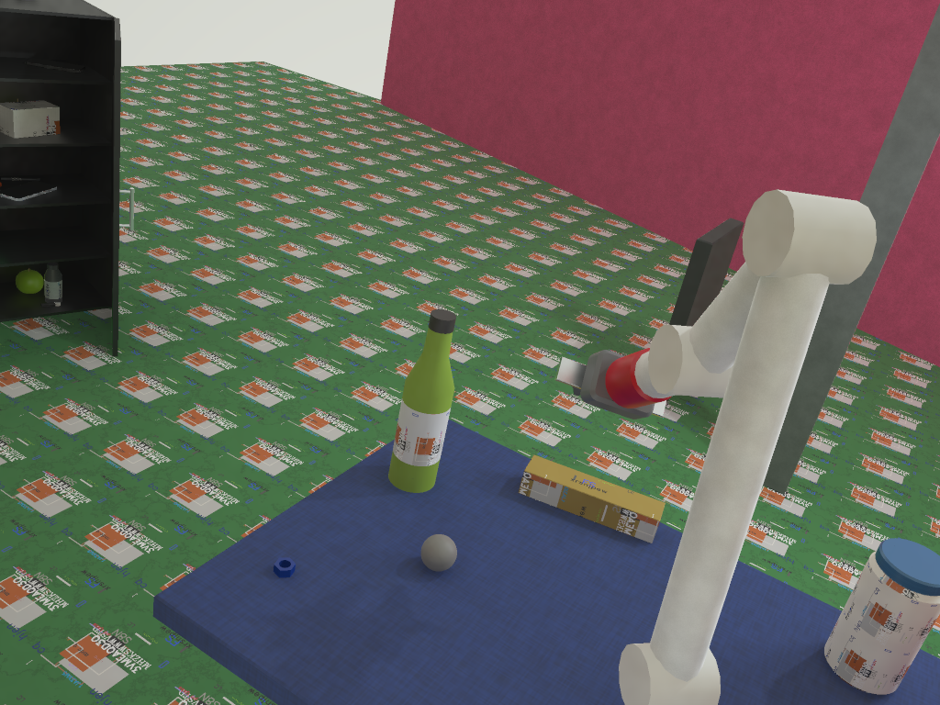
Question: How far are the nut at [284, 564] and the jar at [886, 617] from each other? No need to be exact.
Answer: I get 62 centimetres.

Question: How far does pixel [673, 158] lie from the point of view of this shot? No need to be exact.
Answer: It's about 437 centimetres away.

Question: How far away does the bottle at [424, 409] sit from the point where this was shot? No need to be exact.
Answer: Looks like 102 centimetres.

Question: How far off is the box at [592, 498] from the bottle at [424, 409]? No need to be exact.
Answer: It's about 24 centimetres.

